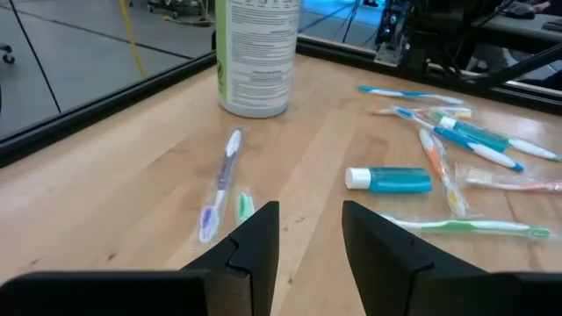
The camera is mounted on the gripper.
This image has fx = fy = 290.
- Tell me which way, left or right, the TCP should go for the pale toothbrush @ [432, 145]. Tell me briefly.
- Right for the pale toothbrush @ [432, 145].
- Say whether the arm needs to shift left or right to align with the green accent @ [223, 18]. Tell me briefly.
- For the green accent @ [223, 18], it's left.
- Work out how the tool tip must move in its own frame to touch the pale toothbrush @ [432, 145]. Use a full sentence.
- You'd move 19.5 cm to the right, 5.8 cm down and 28.0 cm forward.
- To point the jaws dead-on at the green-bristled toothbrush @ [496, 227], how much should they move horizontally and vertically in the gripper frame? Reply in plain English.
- 20.0 cm to the right and 10.1 cm down in the gripper frame.
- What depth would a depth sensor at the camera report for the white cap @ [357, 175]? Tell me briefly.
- Maybe 29.8 cm.
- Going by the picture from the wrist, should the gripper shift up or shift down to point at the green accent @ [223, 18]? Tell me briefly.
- Up, in its own frame.
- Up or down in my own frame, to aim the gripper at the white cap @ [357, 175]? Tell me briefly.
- It's down.
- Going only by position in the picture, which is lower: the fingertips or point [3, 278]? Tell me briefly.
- Point [3, 278] is lower in the picture.
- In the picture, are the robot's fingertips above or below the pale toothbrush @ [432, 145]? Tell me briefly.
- The robot's fingertips appear below the pale toothbrush @ [432, 145] in the picture.
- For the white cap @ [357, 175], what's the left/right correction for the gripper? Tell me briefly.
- Estimate: 6.7 cm to the right.
